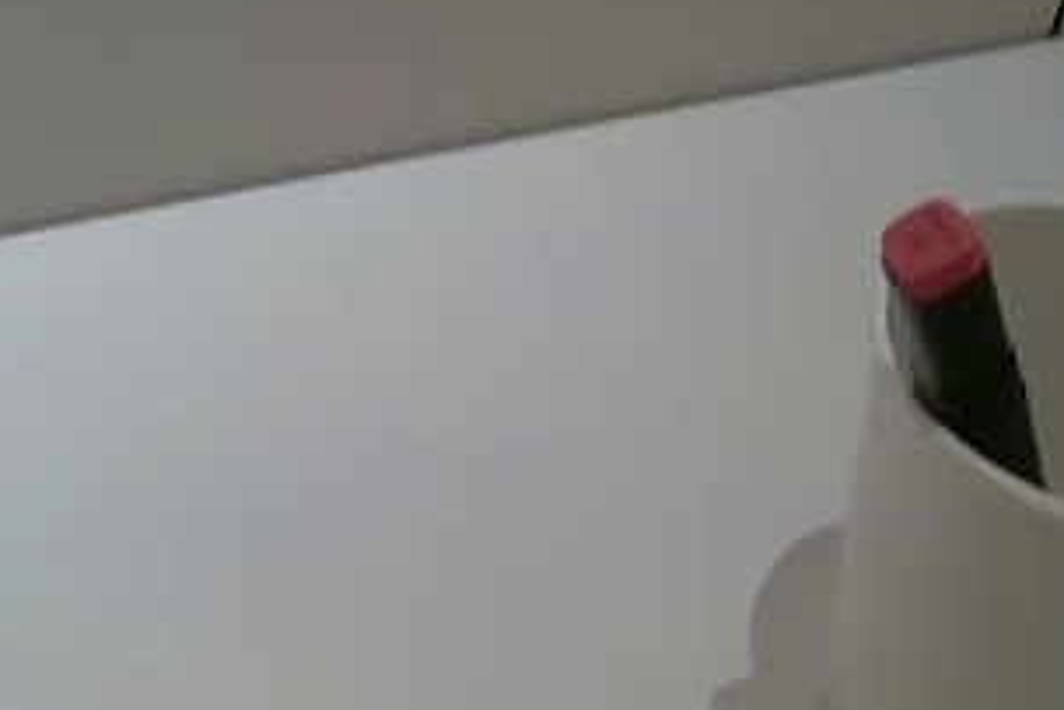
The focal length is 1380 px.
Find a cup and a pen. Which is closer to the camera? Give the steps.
Cup: at (1013, 617), depth ~ 23.1 cm
Pen: at (943, 316), depth ~ 19.6 cm
Depths: 19.6 < 23.1
Closer: pen
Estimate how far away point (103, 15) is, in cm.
36.2
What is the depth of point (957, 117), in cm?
47.4
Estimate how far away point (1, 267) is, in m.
0.379
